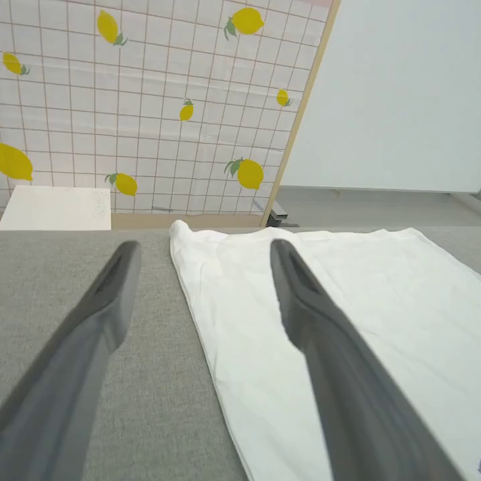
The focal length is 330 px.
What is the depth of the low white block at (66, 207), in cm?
71.4
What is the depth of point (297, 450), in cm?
19.0
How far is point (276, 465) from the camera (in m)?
0.183
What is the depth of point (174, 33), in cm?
67.2
